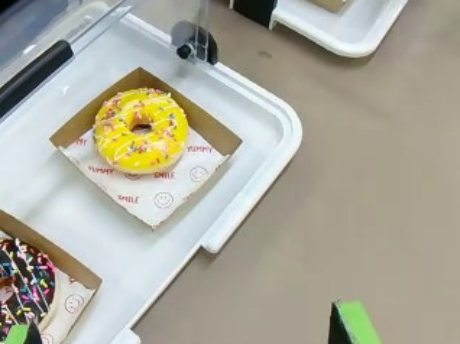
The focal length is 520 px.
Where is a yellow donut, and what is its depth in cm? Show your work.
Location: (154, 149)
Edges: (94, 131), (187, 131)
Size in pixels = 187 - 94 = 93 px
Real size ≈ 9.0 cm
Depth = focal length * real size / size in pixels = 520 * 9.0 / 93 = 50.3 cm
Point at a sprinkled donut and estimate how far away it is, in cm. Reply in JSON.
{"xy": [5, 281], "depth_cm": 42.1}
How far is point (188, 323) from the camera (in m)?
0.449
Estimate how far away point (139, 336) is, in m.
0.443
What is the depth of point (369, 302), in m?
0.458
